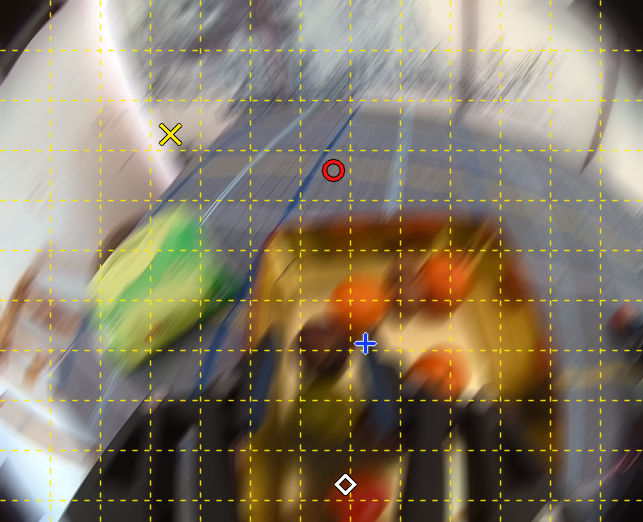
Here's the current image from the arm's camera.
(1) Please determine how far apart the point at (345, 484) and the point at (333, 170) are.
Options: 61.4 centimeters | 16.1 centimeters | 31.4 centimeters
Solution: 31.4 centimeters
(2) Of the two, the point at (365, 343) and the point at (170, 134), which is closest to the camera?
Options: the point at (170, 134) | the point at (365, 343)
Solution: the point at (365, 343)
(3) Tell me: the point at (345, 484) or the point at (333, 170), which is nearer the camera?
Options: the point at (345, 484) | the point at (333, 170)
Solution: the point at (345, 484)
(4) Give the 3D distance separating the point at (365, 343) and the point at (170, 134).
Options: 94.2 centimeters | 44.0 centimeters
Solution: 94.2 centimeters
